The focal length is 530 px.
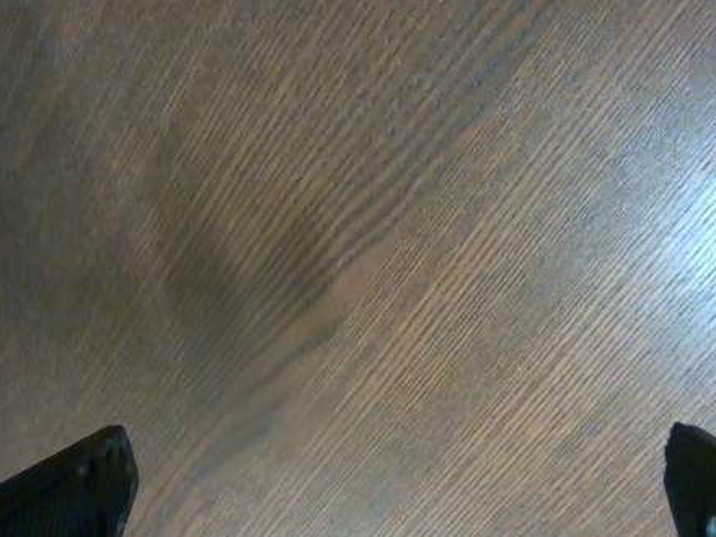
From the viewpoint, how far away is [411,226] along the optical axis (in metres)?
0.192

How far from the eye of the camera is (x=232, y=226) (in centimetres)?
20.1

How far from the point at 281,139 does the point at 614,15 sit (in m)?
0.120

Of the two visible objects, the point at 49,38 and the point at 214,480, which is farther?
the point at 214,480

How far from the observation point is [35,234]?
8.40 inches

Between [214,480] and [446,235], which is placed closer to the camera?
[446,235]

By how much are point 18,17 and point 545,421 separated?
24.5cm

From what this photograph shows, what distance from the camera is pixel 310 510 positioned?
0.733 feet

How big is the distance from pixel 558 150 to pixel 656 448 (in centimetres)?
12.0

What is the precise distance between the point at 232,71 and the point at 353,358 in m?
0.114

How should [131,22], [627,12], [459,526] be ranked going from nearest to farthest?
[627,12], [131,22], [459,526]

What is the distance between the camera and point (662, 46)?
6.59 inches

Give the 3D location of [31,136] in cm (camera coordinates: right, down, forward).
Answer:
(-12.2, -5.0, 20.5)

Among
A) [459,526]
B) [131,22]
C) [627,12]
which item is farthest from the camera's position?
[459,526]

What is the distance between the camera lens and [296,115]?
0.189 metres

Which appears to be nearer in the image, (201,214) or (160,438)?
(201,214)

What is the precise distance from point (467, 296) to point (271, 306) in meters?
0.075

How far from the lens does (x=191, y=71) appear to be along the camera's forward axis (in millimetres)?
191

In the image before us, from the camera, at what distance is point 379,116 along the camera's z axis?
185 millimetres

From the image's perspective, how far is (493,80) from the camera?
177 mm

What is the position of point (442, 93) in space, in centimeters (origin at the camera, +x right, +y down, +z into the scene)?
(3.0, -6.0, 18.0)

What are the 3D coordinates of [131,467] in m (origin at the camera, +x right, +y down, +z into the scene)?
(-0.042, 0.037, 0.102)

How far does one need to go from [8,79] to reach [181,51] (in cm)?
6.8
